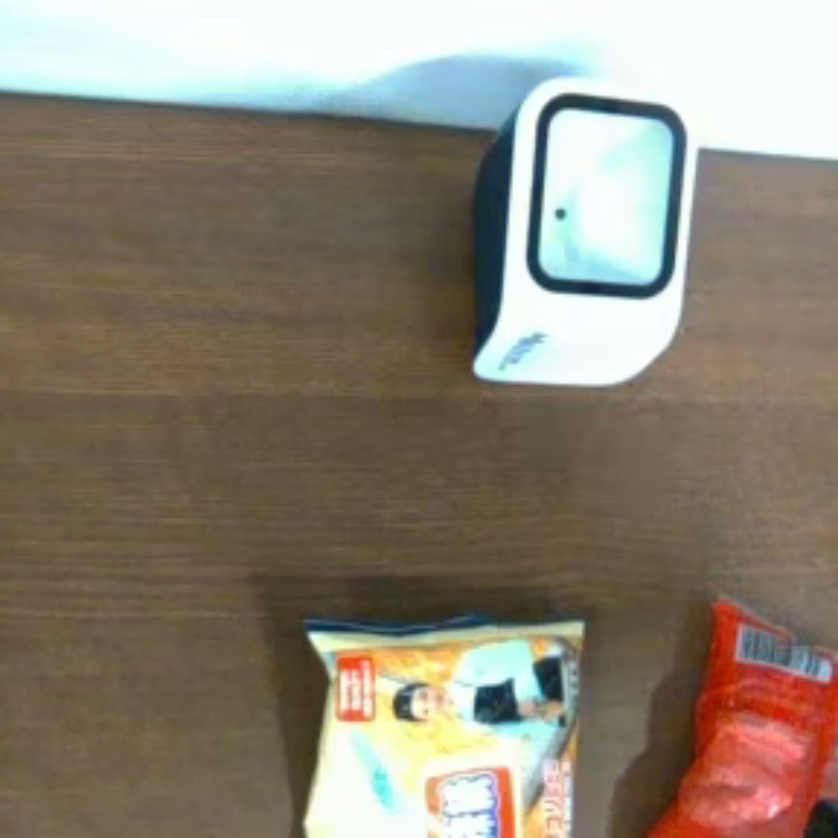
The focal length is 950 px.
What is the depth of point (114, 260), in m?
0.455
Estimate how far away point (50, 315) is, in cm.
44.5
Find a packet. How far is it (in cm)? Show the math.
Pixel: (440, 798)
Edges: (306, 836), (568, 832)
Size in pixels = √((568 - 306)² + (836 - 832)²) = 262 px
Physical size ≈ 11.9 cm
Depth = focal length · physical size / size in pixels = 950 · 11.9 / 262 = 43.1 cm
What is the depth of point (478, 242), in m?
0.475
